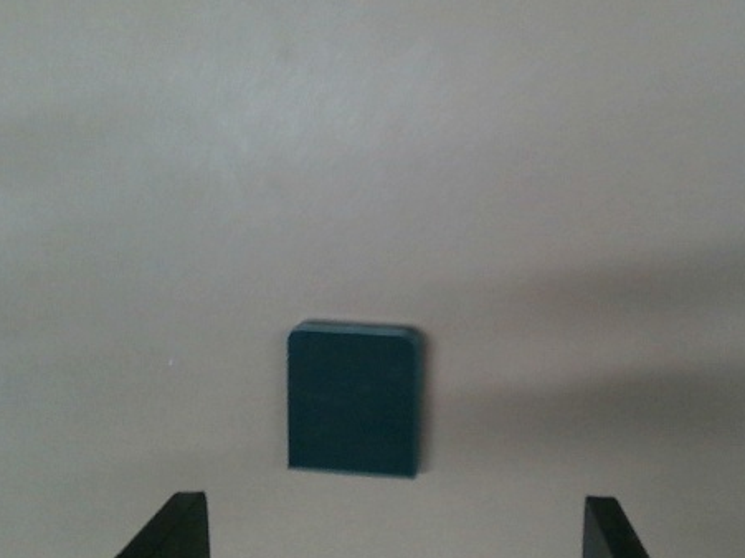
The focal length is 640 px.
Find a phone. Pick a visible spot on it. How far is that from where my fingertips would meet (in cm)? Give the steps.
Where the fingertips would meet: pixel (401, 512), depth ≈ 16.4 cm
Phone: pixel (354, 395), depth ≈ 34.3 cm
Forward = object depth - fingertip depth = 34.3 - 16.4 = 17.9 cm
Right of the fingertips ≈ -3.7 cm
Down from the fingertips ≈ 0.2 cm
Distance = √(forward² + right² + down²) = √(17.9² + (-3.7)² + 0.2²) = 18.3 cm
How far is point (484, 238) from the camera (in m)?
0.338
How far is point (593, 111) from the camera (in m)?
0.323
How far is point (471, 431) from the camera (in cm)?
35.5
